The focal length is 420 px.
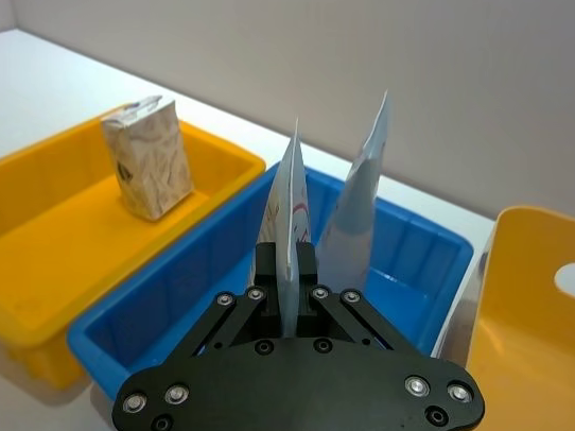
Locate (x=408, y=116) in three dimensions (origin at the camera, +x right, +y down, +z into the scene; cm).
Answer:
(11.9, -9.8, 41.1)

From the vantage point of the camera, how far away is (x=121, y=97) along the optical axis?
568mm

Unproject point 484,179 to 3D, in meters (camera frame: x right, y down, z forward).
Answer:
(0.189, -0.034, 0.405)

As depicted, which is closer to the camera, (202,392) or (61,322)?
(202,392)

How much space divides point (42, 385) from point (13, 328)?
0.067 meters

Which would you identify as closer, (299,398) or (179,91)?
(299,398)

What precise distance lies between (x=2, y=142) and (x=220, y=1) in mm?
300

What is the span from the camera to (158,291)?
0.273m

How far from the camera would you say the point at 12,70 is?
594 mm

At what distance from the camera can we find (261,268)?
16.0cm

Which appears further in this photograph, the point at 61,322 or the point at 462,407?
the point at 61,322

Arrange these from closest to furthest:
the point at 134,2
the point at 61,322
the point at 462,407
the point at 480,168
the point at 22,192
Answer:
1. the point at 462,407
2. the point at 61,322
3. the point at 22,192
4. the point at 480,168
5. the point at 134,2

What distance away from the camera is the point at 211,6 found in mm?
474

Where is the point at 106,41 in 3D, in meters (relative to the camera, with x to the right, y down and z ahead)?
(-0.277, -0.266, 0.616)

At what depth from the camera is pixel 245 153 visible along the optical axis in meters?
0.377

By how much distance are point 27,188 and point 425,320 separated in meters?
0.347

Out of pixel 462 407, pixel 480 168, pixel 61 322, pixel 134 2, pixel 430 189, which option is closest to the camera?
pixel 462 407

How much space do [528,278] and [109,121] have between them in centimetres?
34.3

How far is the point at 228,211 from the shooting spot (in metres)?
0.316

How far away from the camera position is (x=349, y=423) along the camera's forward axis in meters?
0.098

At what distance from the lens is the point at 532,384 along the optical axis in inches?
12.25

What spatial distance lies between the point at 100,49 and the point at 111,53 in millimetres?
28

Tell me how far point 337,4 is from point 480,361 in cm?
33.2
